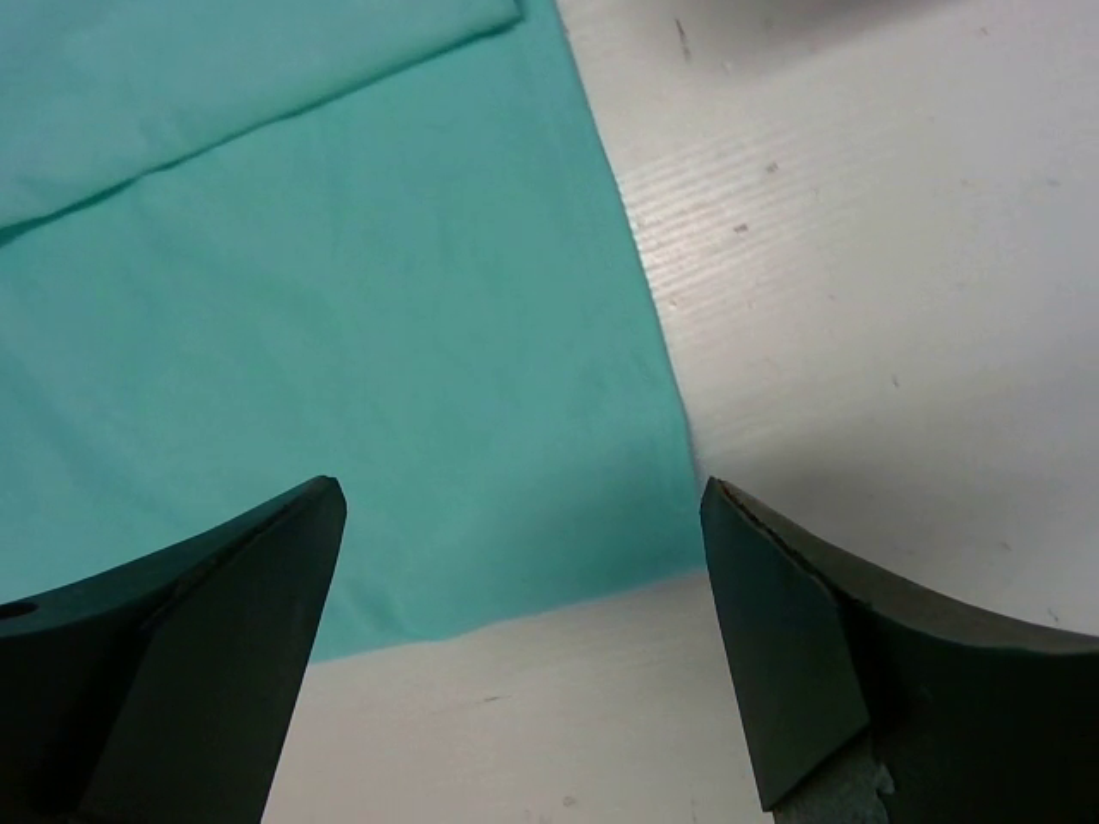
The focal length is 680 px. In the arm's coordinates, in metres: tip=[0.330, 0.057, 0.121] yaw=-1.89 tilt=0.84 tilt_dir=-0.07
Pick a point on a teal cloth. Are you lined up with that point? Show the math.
Teal cloth: at (380, 290)
Going straight down, the gripper lands at: (611, 444)
Error right in the picture ≈ -0.094 m
Error up in the picture ≈ 0.058 m
Picture right, in the arm's axes = (cos(yaw), sin(yaw)) = (cos(-1.89), sin(-1.89)) = (-0.314, -0.949)
Picture up, in the arm's axes = (-sin(yaw), cos(yaw)) = (0.949, -0.314)
Move = error right * picture right + error up * picture up = -0.094 * (-0.314, -0.949) + 0.058 * (0.949, -0.314) = (0.085, 0.071) m
Target = tip + move = (0.330, 0.057) + (0.085, 0.071) = (0.415, 0.128) m
Length of the move = sqrt(0.085^2 + 0.071^2) = 0.111 m
Lined up (within 0.02 m)? 0.111 >= 0.02, so no
